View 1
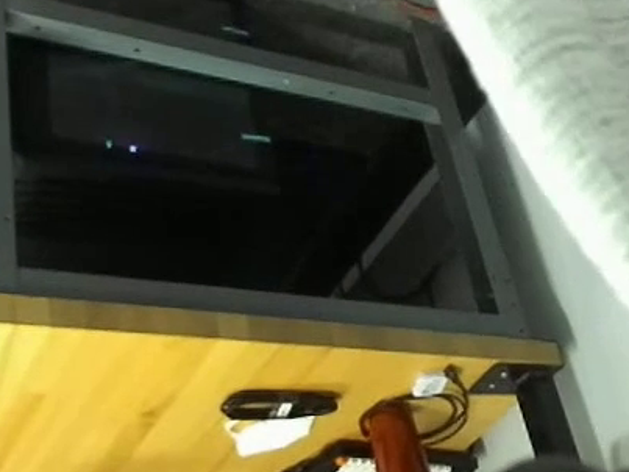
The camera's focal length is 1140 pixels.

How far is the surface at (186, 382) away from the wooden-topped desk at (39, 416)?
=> around 0.21 m
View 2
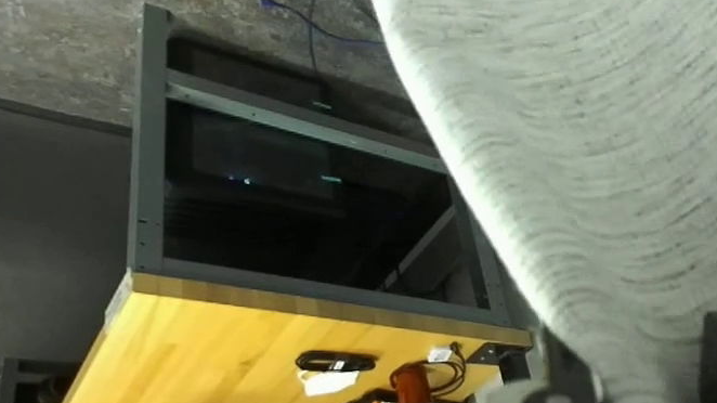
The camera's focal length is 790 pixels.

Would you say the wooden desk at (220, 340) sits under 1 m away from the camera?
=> no
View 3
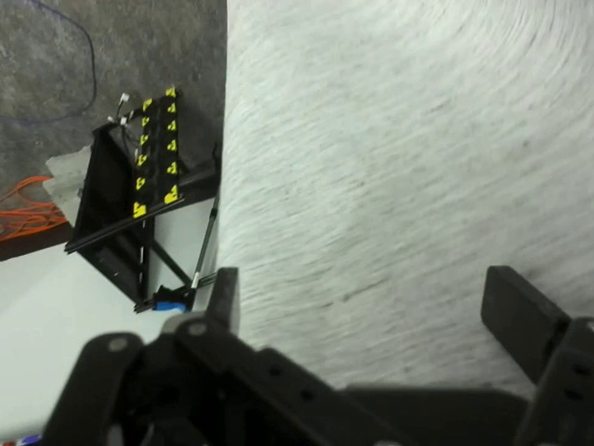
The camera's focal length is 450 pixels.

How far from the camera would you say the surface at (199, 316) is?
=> around 0.12 m
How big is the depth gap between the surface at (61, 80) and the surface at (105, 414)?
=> around 1.42 m
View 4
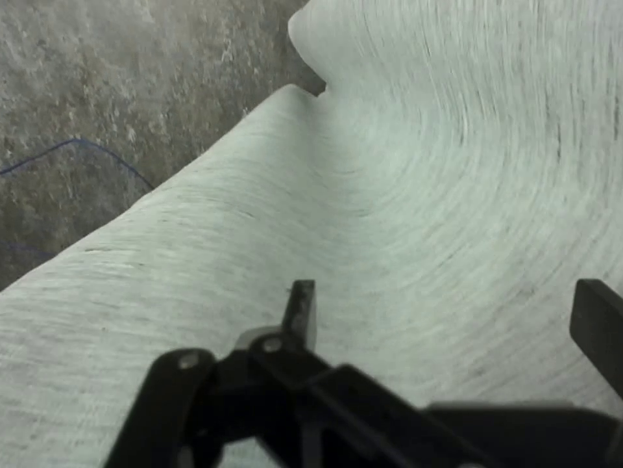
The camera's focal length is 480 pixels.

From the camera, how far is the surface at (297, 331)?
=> around 0.13 m
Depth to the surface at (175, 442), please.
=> around 0.09 m
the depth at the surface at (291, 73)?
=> around 1.46 m
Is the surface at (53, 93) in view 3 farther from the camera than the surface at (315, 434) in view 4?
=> yes
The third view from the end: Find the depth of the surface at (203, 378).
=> around 1.85 m
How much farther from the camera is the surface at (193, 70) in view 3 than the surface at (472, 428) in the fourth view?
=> 1.49 m
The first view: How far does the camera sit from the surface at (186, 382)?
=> around 1.76 m
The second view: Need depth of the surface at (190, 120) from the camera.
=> around 1.98 m
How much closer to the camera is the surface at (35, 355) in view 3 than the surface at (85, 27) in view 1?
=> 0.49 m
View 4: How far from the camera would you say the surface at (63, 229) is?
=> around 1.66 m
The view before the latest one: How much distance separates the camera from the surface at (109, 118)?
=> around 1.63 m
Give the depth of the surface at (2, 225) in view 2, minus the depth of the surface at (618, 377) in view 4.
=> 2.58 m
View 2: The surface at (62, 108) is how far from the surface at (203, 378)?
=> around 0.91 m
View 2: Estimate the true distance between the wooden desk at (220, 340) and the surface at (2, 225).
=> around 1.29 m
